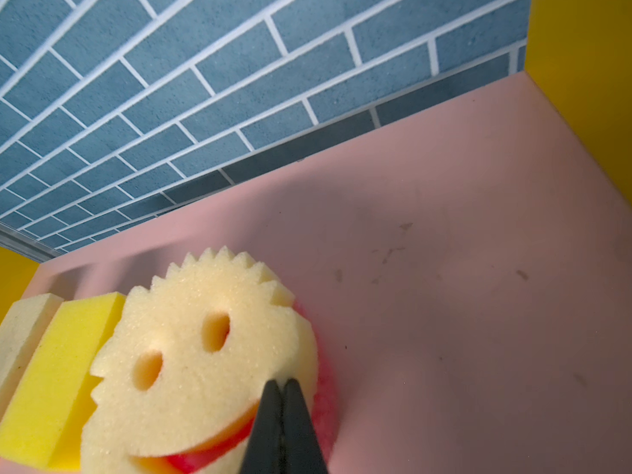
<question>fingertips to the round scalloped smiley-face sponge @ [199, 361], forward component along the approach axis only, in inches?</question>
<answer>approximately 0.4 inches</answer>
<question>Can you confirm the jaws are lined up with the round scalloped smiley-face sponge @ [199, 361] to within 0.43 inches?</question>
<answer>no</answer>
